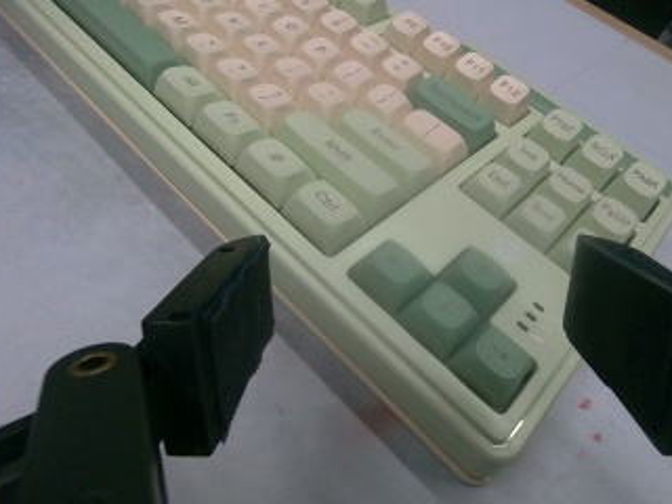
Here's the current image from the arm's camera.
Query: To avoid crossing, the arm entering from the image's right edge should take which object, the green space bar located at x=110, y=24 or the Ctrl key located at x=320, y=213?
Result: the Ctrl key
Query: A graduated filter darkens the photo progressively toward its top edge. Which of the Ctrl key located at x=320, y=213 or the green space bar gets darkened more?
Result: the green space bar
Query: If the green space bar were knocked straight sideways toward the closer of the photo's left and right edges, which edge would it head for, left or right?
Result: left
